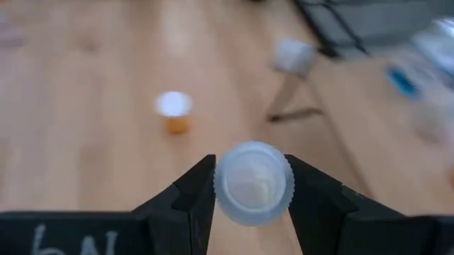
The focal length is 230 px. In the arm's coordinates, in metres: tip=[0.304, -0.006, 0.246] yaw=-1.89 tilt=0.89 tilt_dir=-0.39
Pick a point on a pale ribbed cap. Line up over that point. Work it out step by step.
Pale ribbed cap: at (255, 182)
Going straight down, the gripper lands at: (249, 164)
Gap right in the image ≈ -0.001 m
Gap up in the image ≈ -0.012 m
Image right, in the arm's axes = (cos(yaw), sin(yaw)) = (cos(-1.89), sin(-1.89)) = (-0.314, -0.949)
Image up, in the arm's axes = (-sin(yaw), cos(yaw)) = (0.949, -0.314)
Move = gap right × image right + gap up × image up = -0.001 × (-0.314, -0.949) + (-0.012) × (0.949, -0.314) = (-0.011, 0.005) m
Goal = tip + move = (0.304, -0.006) + (-0.011, 0.005) = (0.293, -0.001) m
Length of the move = √((-0.011)² + 0.005²) = 0.012 m
Lined up before moving (within 0.02 m)? 0.012 < 0.02, so yes
